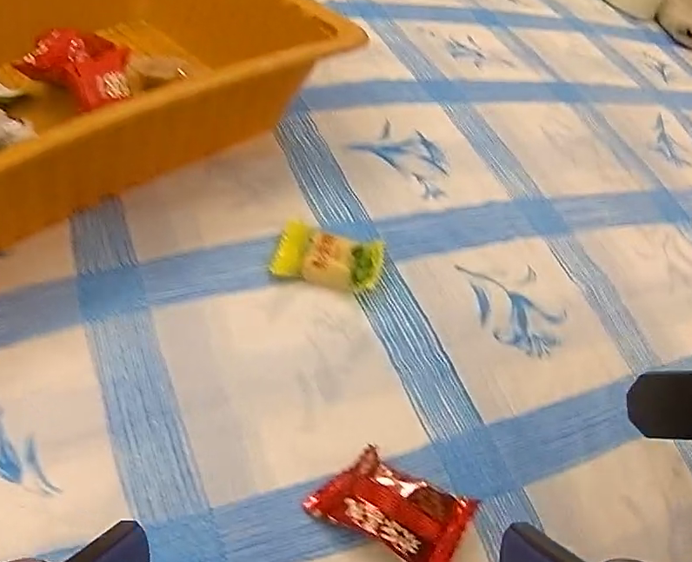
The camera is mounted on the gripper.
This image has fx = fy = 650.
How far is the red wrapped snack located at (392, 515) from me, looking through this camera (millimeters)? 204 mm
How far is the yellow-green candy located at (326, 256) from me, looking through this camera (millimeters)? 277 mm
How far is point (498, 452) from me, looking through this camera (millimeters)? 242 mm
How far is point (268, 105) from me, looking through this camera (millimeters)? 320 mm
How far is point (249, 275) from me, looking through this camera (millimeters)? 277 mm
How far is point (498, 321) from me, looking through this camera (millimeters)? 287 mm
